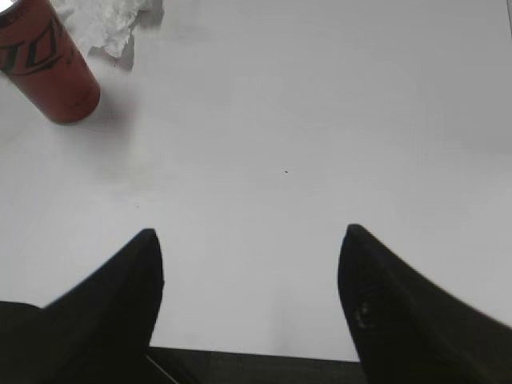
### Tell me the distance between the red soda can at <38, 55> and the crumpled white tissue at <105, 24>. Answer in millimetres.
about 118mm

